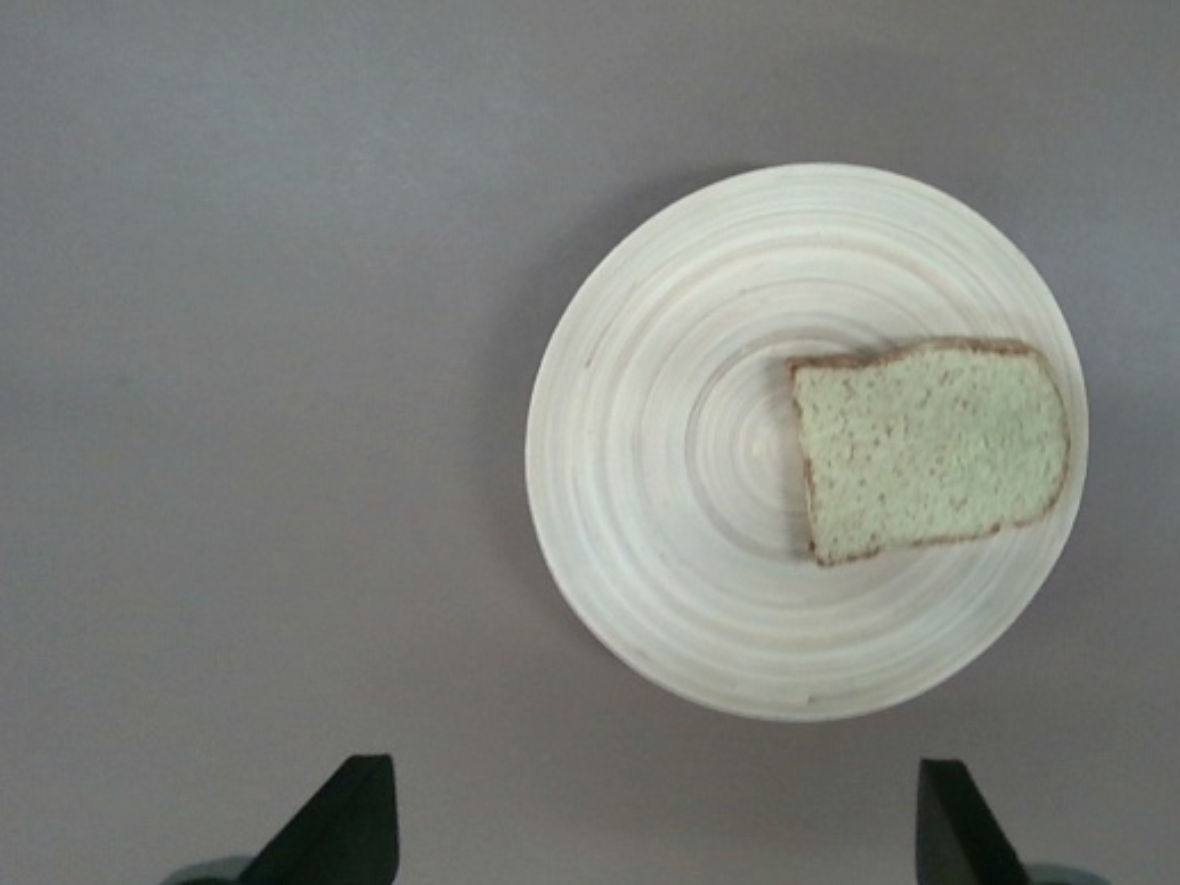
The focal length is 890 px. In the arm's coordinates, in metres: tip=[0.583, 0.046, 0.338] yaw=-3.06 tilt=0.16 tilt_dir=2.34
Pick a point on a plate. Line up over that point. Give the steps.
Plate: at (660, 448)
Where the gripper would land: (631, 467)
Gap right in the image: about 0.017 m
Gap up in the image: about 0.010 m
Image right, in the arm's axes = (cos(yaw), sin(yaw)) = (cos(-3.06), sin(-3.06)) = (-0.997, -0.082)
Image up, in the arm's axes = (-sin(yaw), cos(yaw)) = (0.082, -0.997)
Move = gap right * image right + gap up * image up = 0.017 * (-0.997, -0.082) + 0.010 * (0.082, -0.997) = (-0.016, -0.011) m
New position = tip + move = (0.583, 0.046) + (-0.016, -0.011) = (0.567, 0.035) m
Length of the move = sqrt((-0.016)^2 + (-0.011)^2) = 0.019 m
Already lined up (within 0.02 m)? 0.019 < 0.02, so yes
